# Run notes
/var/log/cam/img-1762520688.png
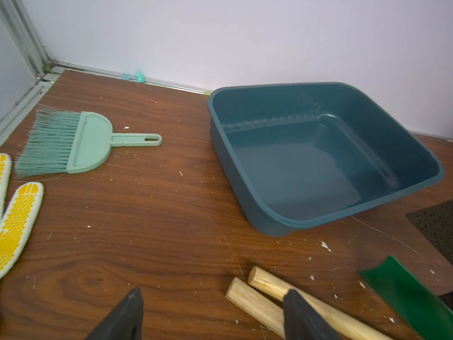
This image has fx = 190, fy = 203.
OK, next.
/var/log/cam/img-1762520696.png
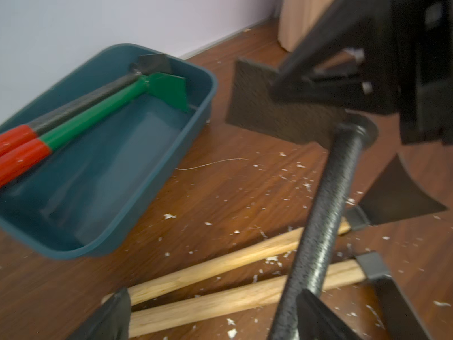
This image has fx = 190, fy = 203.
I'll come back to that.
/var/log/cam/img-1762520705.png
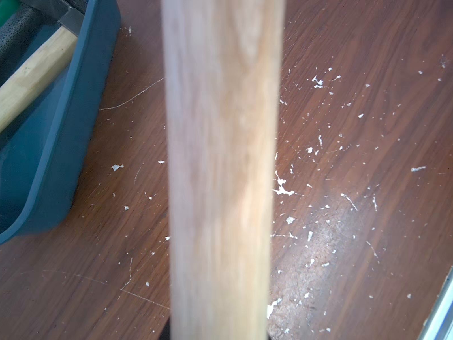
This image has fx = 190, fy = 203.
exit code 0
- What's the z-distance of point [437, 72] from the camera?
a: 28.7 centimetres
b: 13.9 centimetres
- a: 28.7 centimetres
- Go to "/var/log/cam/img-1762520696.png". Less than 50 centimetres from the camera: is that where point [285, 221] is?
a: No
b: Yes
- b: Yes
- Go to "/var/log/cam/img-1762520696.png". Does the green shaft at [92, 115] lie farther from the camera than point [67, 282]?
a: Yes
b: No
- a: Yes
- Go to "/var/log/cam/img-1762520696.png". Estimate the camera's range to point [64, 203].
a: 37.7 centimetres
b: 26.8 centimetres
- b: 26.8 centimetres
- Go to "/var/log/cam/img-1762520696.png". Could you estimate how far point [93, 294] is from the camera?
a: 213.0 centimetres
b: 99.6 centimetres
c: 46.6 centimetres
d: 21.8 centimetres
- d: 21.8 centimetres
